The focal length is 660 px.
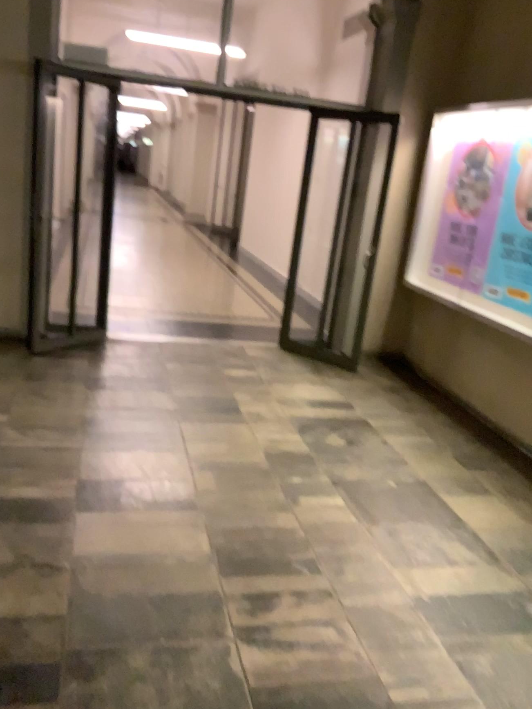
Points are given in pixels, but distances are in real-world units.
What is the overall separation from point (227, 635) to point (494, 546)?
4.88 ft

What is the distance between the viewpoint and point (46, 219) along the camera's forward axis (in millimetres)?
4805

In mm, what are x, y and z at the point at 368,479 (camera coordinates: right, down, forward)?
(578, 703, 3721)

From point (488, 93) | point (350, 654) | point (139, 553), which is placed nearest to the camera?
point (350, 654)

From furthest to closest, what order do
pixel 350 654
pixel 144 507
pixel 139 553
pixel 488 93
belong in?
pixel 488 93 → pixel 144 507 → pixel 139 553 → pixel 350 654

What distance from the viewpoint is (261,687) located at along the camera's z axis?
2124mm

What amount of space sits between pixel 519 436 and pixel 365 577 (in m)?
2.11

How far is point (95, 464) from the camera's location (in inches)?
136

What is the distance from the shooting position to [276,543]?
2.96 meters

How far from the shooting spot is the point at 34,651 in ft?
7.02

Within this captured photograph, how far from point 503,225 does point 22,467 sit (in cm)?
353

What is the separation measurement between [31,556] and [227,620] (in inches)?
33.0

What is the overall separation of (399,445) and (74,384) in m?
2.23

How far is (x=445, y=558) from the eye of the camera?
3.01 metres

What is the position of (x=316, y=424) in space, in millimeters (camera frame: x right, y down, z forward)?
(340, 469, 4434)

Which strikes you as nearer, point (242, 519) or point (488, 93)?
point (242, 519)

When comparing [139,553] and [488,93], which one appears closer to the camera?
[139,553]

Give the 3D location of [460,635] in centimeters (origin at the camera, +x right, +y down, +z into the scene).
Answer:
(73, 106, 250)

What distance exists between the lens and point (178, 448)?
12.4ft

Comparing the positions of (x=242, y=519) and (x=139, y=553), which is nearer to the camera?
(x=139, y=553)

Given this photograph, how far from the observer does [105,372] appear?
190 inches

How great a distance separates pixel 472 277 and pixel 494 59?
159 cm

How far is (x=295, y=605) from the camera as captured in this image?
2.55 meters
